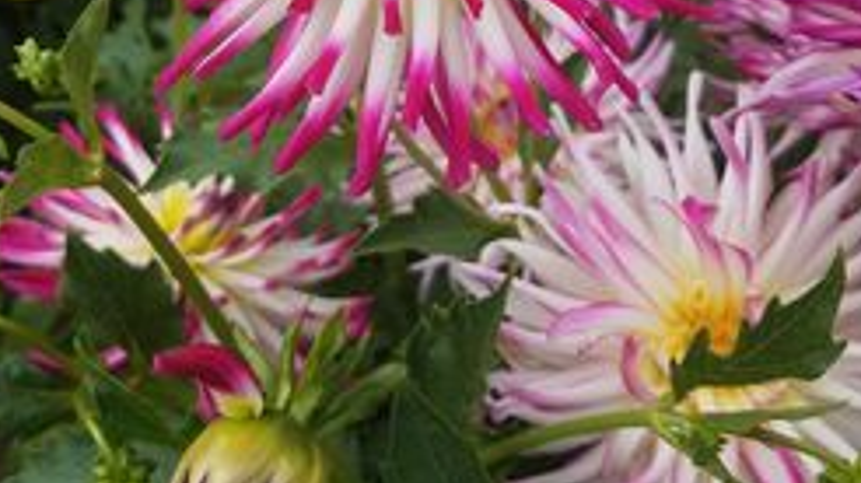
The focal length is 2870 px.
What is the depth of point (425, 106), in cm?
57.1
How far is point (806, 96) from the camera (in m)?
0.631
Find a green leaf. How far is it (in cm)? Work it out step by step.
Location: (771, 341)
Opposite edges: (673, 390), (841, 299)
Size in the image = √((841 - 673)² + (390 - 299)²) = 191 px
Physical size ≈ 3.9 cm
Depth = focal length × physical size / size in the image = 2870 × 3.9 / 191 = 58.6 cm
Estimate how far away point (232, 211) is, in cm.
72.4
